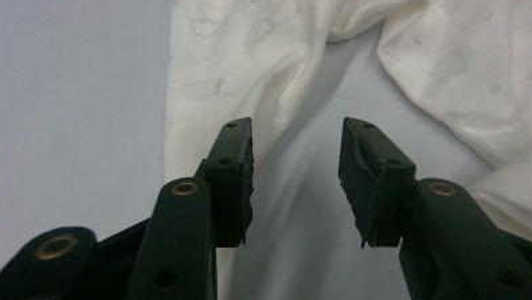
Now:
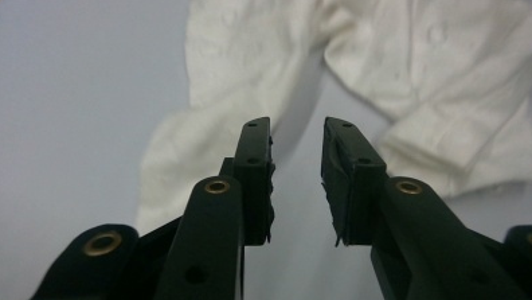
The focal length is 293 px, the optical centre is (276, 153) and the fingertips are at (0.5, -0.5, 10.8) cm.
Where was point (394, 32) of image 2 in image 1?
[488, 18]
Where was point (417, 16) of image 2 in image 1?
out of view
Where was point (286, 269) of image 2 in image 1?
out of view
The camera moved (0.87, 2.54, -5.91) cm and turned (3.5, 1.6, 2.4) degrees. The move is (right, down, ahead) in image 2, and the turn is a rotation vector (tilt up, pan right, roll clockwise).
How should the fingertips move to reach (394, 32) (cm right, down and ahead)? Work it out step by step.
Match in image 1: (488, 18)
Lens distortion: small
With the camera's turn undone = (488, 18) rotated by (-3.5, -1.6, -2.4) degrees = (465, 33)
Parallax in x = 465 − 394 = 71 px
Pixels from centre = 465 − 276 = 189 px
Depth = (focal length × move right − pixels from centre × move ahead) / parallax = (293 × 0.87 − 189 × (-5.91)) / 71 = (254.91 − (-1116.99)) / 71 = 1371.9 / 71 = 19.3 cm
Right of the camera = (x − centre x) × depth / focal length = (394 − 276) × 19.3 / 293 = 7.8 cm
Down from the camera = (y − centre y) × depth / focal length = (32 − 153) × 19.3 / 293 = -8.0 cm
Offset = (right, down, depth) − fingertips = (7.8, -8.0, 19.3) − (0.5, -0.5, 10.8) = (7.3, -7.5, 8.5) cm
Between the fingers? no
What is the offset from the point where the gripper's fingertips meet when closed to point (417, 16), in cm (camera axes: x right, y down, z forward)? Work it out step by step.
Match in image 1: out of view, so can't triangulate
Depth ≈ 20.2 cm
Right of the camera = (x − centre x) × depth / focal length = (417 − 276) × 20.2 / 293 = 9.7 cm
Down from the camera = (y − centre y) × depth / focal length = (16 − 153) × 20.2 / 293 = -9.4 cm
Offset = (right, down, depth) − fingertips = (9.7, -9.4, 20.2) − (0.5, -0.5, 10.8) = (9.2, -8.9, 9.4) cm
Between the fingers? no
